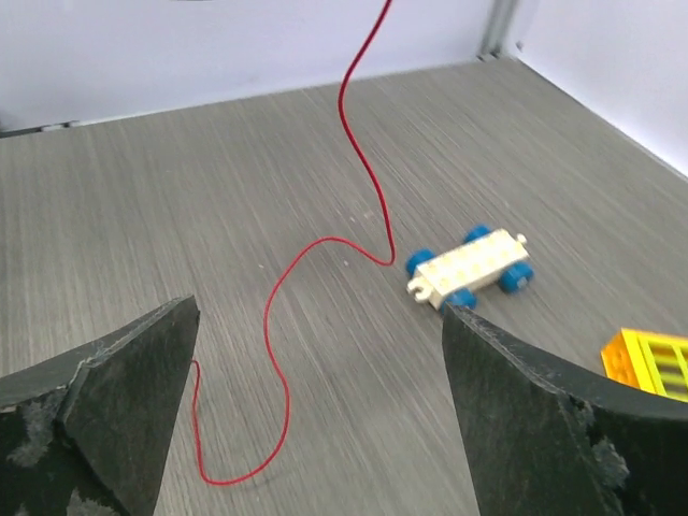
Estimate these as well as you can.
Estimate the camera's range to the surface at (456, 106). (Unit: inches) It's roughly 23.6 in from the lens.
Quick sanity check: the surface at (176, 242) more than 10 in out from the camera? yes
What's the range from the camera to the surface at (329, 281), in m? Roughly 0.391 m.
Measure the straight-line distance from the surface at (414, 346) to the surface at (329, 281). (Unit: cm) Approximately 8.9 cm.
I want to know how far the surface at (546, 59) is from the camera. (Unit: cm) Estimated at 69.5 cm.
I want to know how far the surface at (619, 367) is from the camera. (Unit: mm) Roughly 342 mm.
